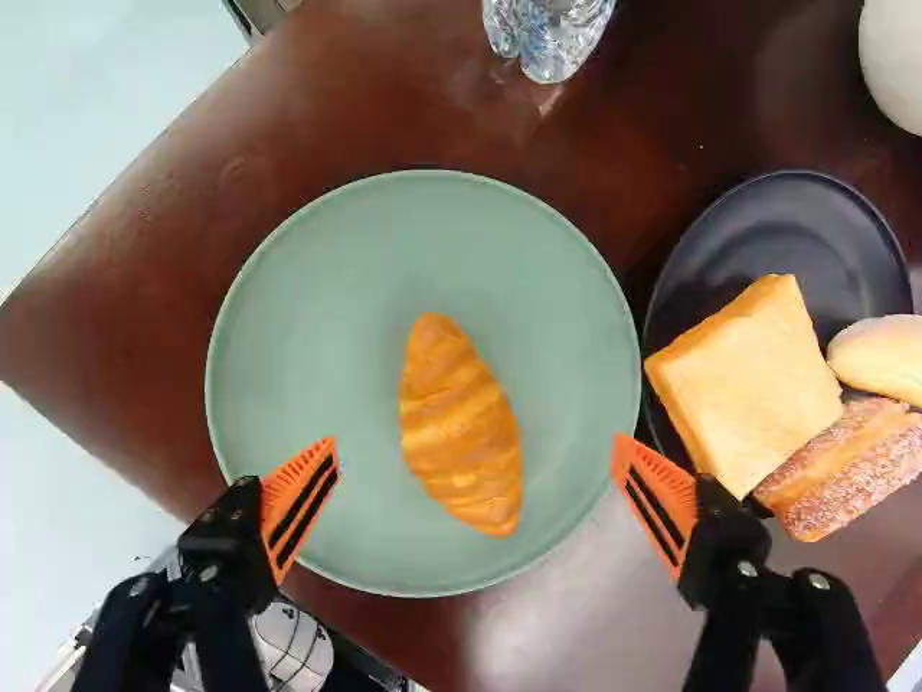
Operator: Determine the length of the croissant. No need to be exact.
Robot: approximately 120 millimeters
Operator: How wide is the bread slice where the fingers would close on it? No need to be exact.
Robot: approximately 110 millimeters
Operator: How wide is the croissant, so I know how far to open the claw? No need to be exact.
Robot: approximately 63 millimeters
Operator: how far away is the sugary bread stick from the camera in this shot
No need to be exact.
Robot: approximately 215 millimeters
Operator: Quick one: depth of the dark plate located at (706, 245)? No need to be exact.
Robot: approximately 233 millimeters
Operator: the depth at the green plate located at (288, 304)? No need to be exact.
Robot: approximately 189 millimeters
